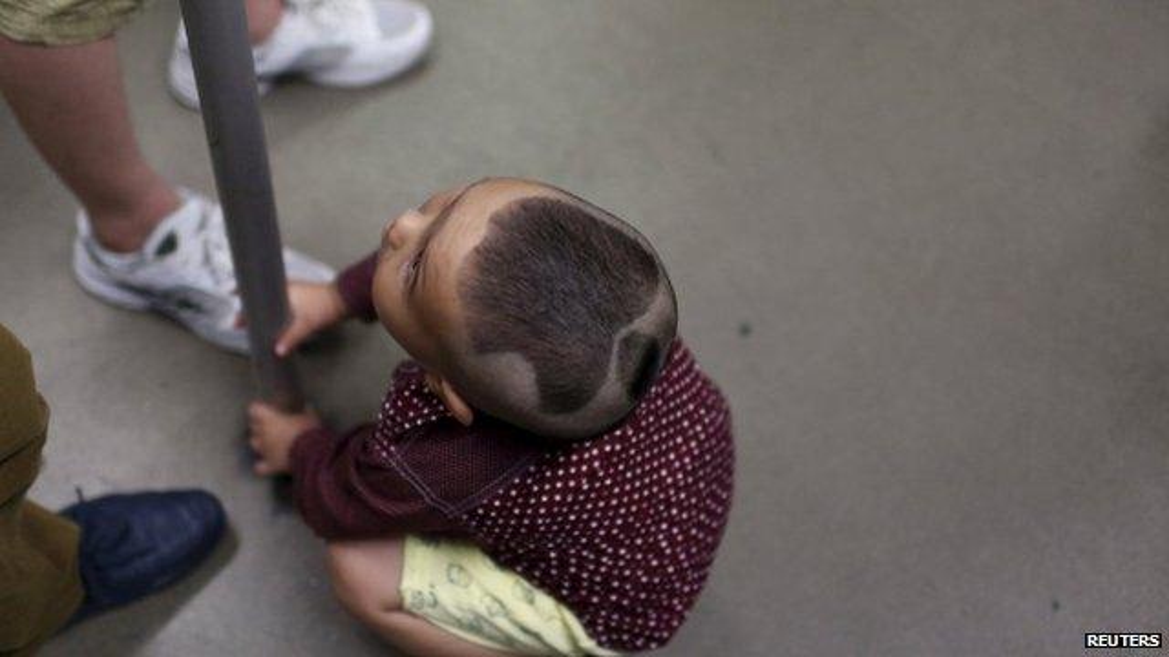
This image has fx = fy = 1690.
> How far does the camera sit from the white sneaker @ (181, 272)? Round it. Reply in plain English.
Depth: 1.5 m.
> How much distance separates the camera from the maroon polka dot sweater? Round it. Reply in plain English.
About 1.2 m.
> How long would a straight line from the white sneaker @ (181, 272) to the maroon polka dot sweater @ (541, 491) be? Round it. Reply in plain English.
The distance is about 0.5 m.
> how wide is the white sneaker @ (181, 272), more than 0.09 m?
yes
